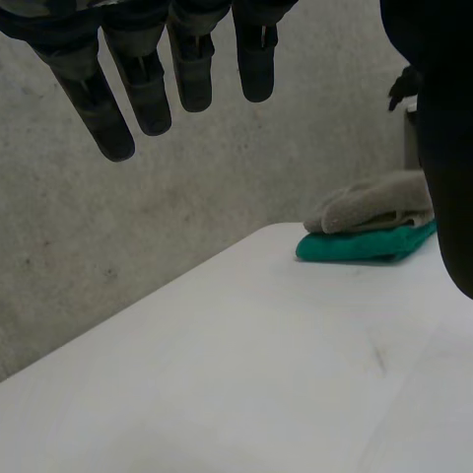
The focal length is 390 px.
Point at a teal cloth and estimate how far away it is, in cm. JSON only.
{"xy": [392, 245], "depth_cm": 56.9}
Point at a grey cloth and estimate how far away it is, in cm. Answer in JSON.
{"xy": [388, 201], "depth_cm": 61.1}
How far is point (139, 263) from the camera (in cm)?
75.3
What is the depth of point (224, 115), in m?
0.90
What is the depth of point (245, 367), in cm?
44.9
